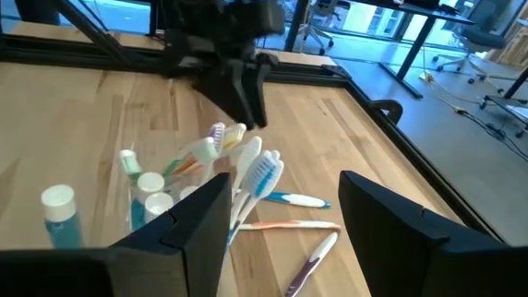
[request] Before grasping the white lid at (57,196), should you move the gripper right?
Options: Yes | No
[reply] No
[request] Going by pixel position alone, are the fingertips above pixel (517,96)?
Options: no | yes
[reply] no
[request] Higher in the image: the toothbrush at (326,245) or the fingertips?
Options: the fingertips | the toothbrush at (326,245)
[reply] the fingertips
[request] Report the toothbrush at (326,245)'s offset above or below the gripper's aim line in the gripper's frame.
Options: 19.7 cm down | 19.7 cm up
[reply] 19.7 cm down
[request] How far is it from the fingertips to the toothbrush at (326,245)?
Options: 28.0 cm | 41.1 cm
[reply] 28.0 cm
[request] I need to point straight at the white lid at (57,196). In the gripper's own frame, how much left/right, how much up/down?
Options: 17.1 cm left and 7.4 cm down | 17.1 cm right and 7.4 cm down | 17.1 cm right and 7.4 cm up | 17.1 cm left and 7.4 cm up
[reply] 17.1 cm left and 7.4 cm down
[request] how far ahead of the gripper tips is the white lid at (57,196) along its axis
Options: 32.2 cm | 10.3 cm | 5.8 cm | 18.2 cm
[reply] 10.3 cm
